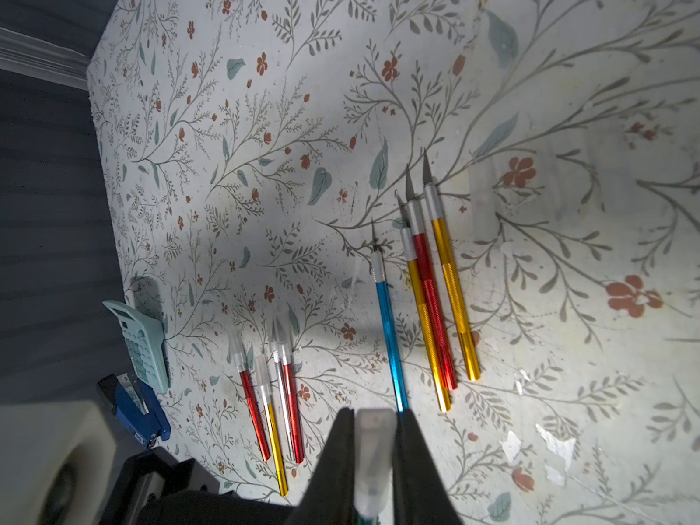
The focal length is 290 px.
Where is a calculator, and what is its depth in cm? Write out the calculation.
Pixel: (143, 332)
Edges: (128, 306), (167, 389)
Size in the image = √((167 - 128)² + (389 - 306)²) = 92 px
Actual size ≈ 13.9 cm
Distance from the camera = focal length × actual size / size in the image = 290 × 13.9 / 92 = 43.8 cm
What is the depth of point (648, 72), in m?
0.125
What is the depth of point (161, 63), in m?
0.380
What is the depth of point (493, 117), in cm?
16.1
